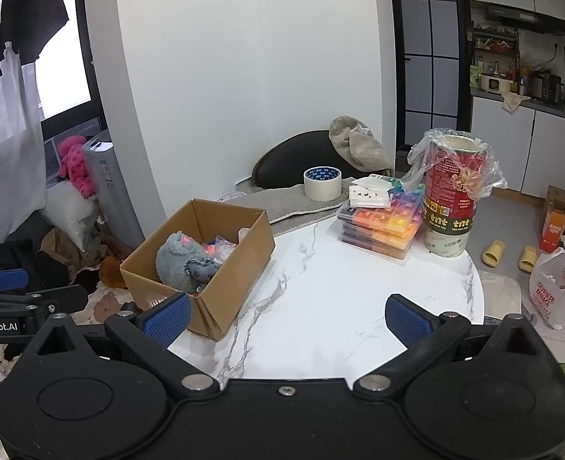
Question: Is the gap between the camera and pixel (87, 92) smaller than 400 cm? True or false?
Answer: true

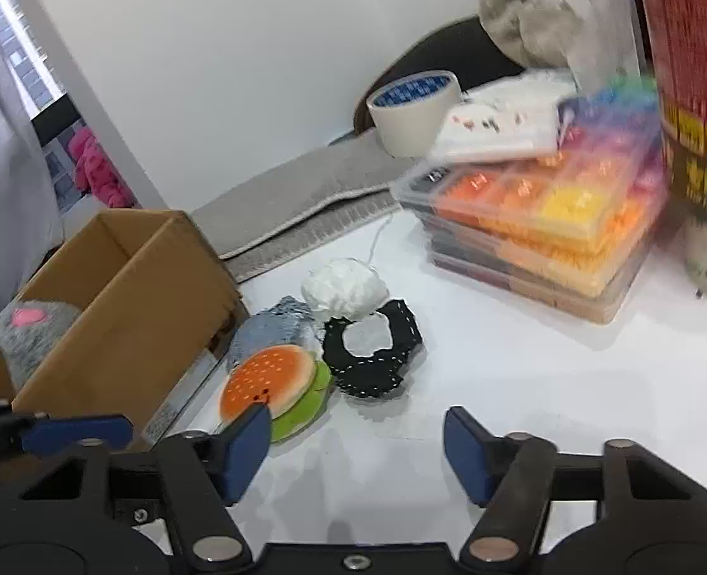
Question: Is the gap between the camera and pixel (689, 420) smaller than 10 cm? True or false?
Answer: false

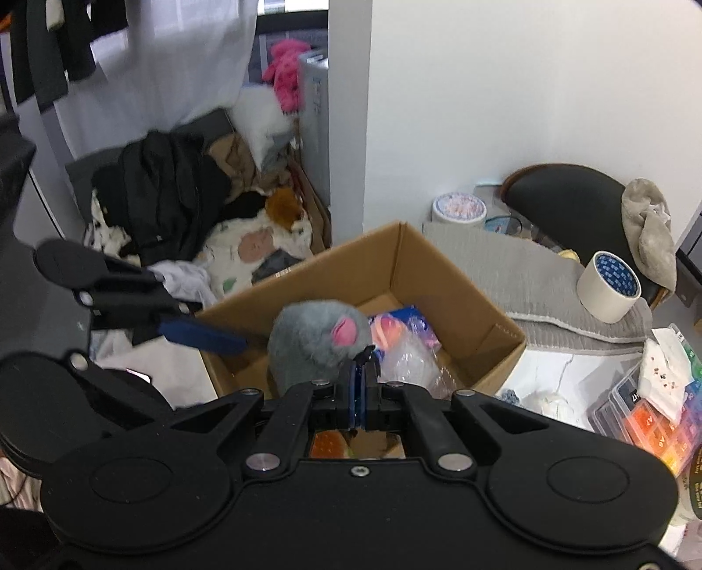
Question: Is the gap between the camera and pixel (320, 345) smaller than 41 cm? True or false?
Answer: true

